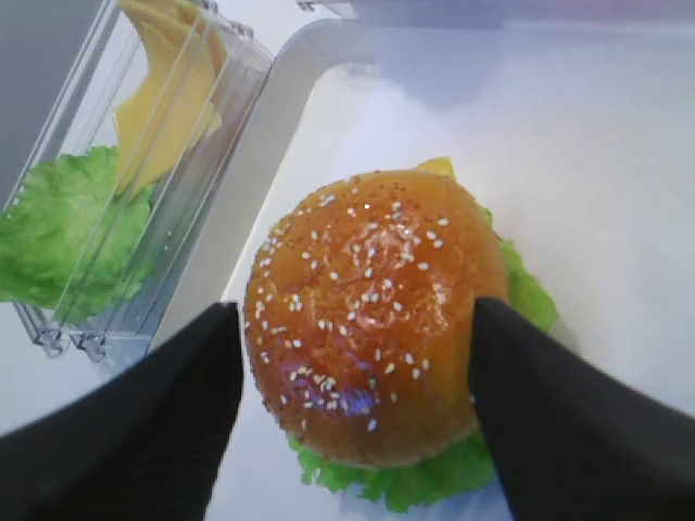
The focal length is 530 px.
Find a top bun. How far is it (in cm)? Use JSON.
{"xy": [367, 281], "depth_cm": 14.1}
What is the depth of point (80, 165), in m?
0.343
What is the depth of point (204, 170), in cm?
28.2
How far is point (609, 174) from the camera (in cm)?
18.1
